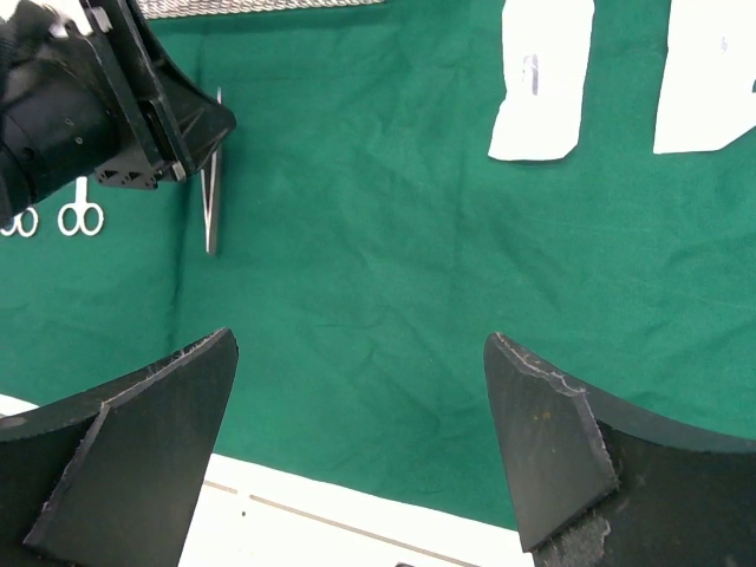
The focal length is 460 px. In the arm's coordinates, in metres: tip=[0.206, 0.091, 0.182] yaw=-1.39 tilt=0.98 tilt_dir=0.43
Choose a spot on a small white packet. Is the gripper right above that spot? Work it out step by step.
Small white packet: at (547, 32)
Where the gripper would land: (454, 329)
Offset right in the image ≈ 0.060 m
Offset up in the image ≈ 0.185 m
Image right, in the arm's axes = (cos(yaw), sin(yaw)) = (cos(-1.39), sin(-1.39)) = (0.180, -0.984)
Image up, in the arm's axes = (-sin(yaw), cos(yaw)) = (0.984, 0.180)
Move = offset right × image right + offset up × image up = 0.060 × (0.180, -0.984) + 0.185 × (0.984, 0.180) = (0.193, -0.026) m
Target = tip + move = (0.206, 0.091) + (0.193, -0.026) = (0.399, 0.065) m
Distance to move = √(0.193² + (-0.026)²) = 0.195 m
Lined up (within 0.02 m)? 0.195 ≥ 0.02, so no
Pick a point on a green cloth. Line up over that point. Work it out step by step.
Green cloth: at (382, 245)
Where the gripper would land: (454, 329)
Offset right in the image ≈ -0.050 m
Offset up in the image ≈ 0.058 m
Image right, in the arm's axes = (cos(yaw), sin(yaw)) = (cos(-1.39), sin(-1.39)) = (0.180, -0.984)
Image up, in the arm's axes = (-sin(yaw), cos(yaw)) = (0.984, 0.180)
Move = offset right × image right + offset up × image up = -0.050 × (0.180, -0.984) + 0.058 × (0.984, 0.180) = (0.048, 0.060) m
Target = tip + move = (0.206, 0.091) + (0.048, 0.060) = (0.254, 0.151) m
Distance to move = √(0.048² + 0.060²) = 0.077 m
Lined up before moving (within 0.02 m)? 0.077 ≥ 0.02, so no
